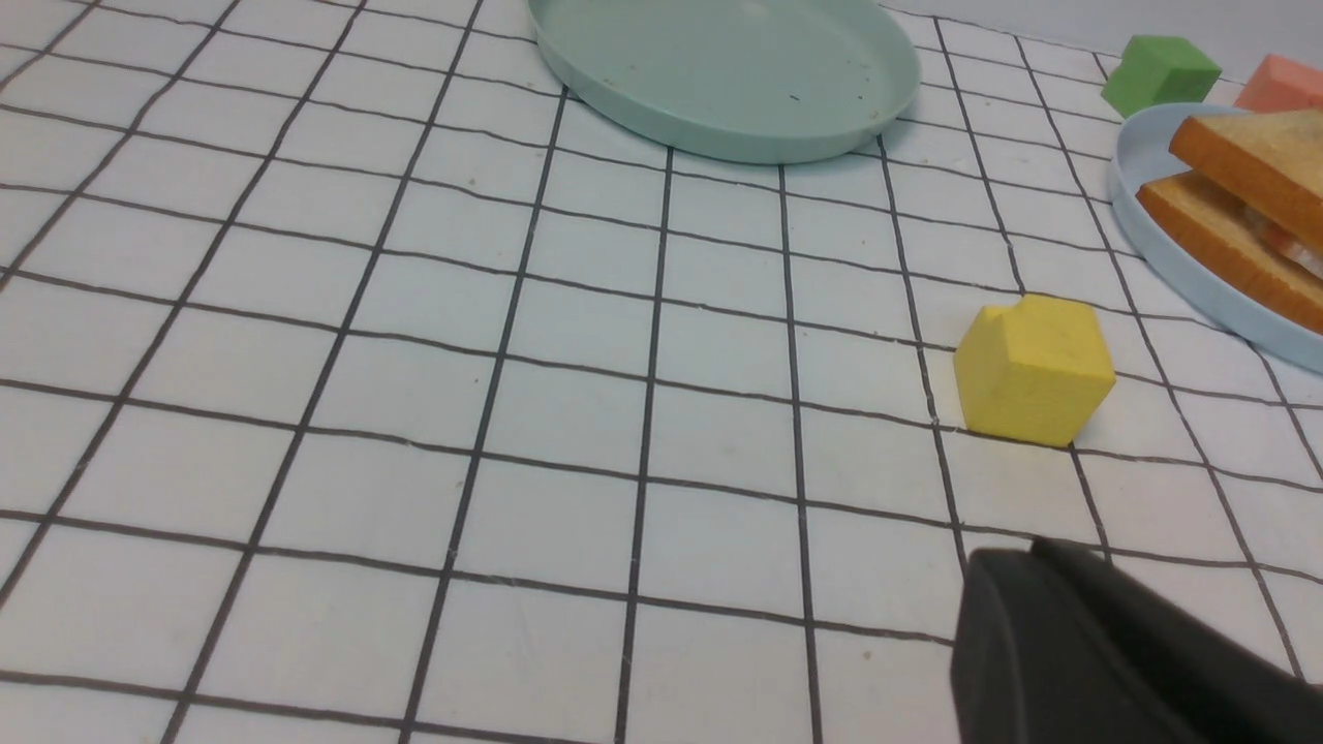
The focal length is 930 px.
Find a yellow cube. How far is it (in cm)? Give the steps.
Location: (1034, 369)
Opposite edges: (955, 355), (1114, 382)
Size in the image = sqrt((1114 - 955)^2 + (382 - 355)^2) = 161 px
True size ≈ 5.0 cm
Distance = focal length * true size / size in the image = 930 * 5.0 / 161 = 28.9 cm
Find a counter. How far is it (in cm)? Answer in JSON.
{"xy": [413, 413], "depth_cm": 26.3}
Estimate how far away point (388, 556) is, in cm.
23.0
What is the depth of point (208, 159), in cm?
32.3
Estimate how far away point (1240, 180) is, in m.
0.382
